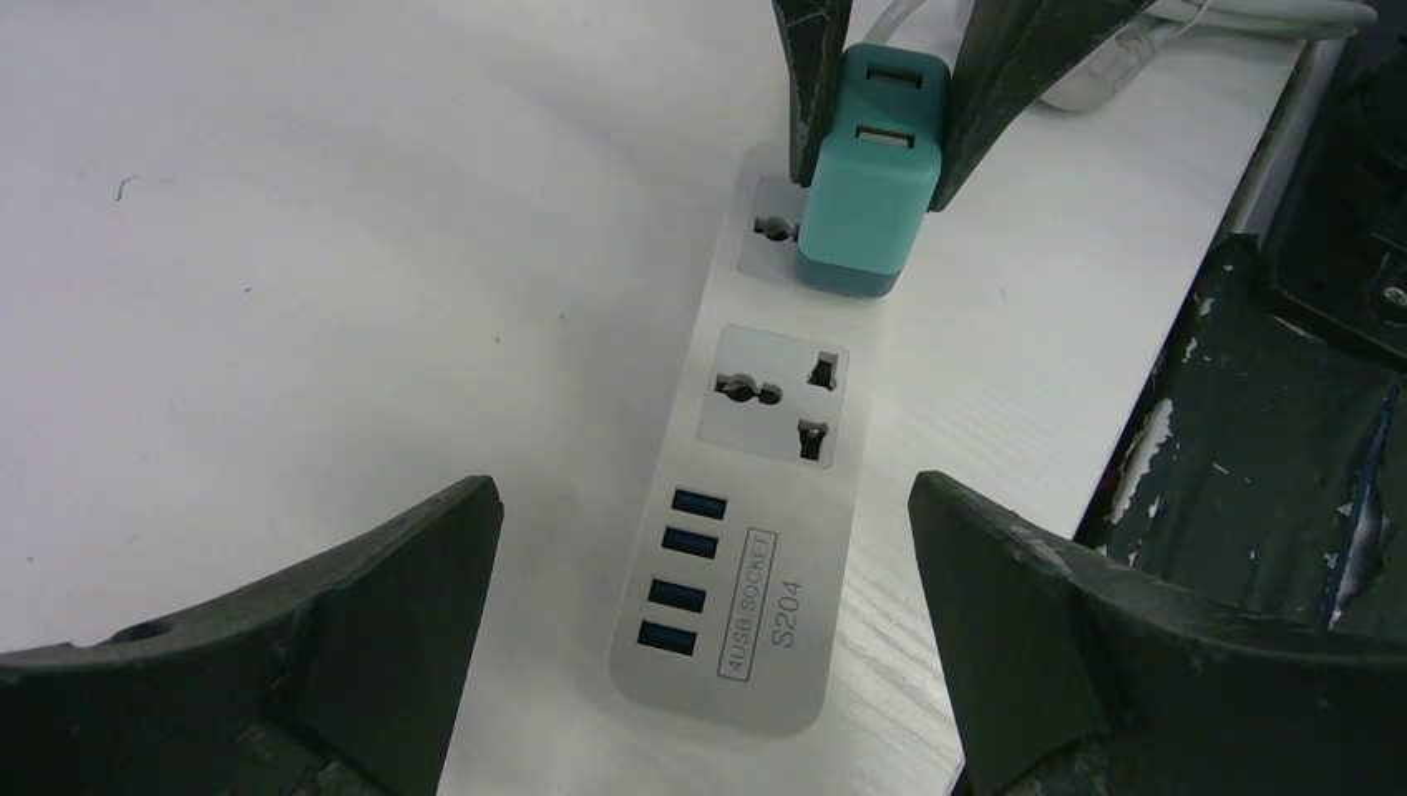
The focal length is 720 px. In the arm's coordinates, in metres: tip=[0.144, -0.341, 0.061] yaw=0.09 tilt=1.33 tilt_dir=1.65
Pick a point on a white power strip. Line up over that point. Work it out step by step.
White power strip: at (754, 549)
Spot straight below the gripper: (702, 519)
Offset right in the image ≈ 0.011 m
Offset up in the image ≈ -0.007 m
Image right, in the arm's axes = (cos(yaw), sin(yaw)) = (cos(0.09), sin(0.09)) = (0.996, 0.090)
Image up, in the arm's axes = (-sin(yaw), cos(yaw)) = (-0.090, 0.996)
Move = offset right × image right + offset up × image up = 0.011 × (0.996, 0.090) + (-0.007) × (-0.090, 0.996) = (0.012, -0.006) m
New position = tip + move = (0.144, -0.341) + (0.012, -0.006) = (0.156, -0.347) m
Distance to move = √(0.012² + (-0.006)²) = 0.013 m
Already lined up (within 0.02 m)? 0.013 < 0.02, so yes
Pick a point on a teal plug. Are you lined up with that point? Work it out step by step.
Teal plug: at (868, 184)
Spot straight below the gripper: (702, 519)
Offset right in the image ≈ 0.033 m
Offset up in the image ≈ 0.059 m
Image right, in the arm's axes = (cos(yaw), sin(yaw)) = (cos(0.09), sin(0.09)) = (0.996, 0.090)
Image up, in the arm's axes = (-sin(yaw), cos(yaw)) = (-0.090, 0.996)
Move = offset right × image right + offset up × image up = 0.033 × (0.996, 0.090) + 0.059 × (-0.090, 0.996) = (0.028, 0.062) m
New position = tip + move = (0.144, -0.341) + (0.028, 0.062) = (0.172, -0.279) m
Distance to move = √(0.028² + 0.062²) = 0.068 m
Lined up (within 0.02 m)? 0.068 ≥ 0.02, so no
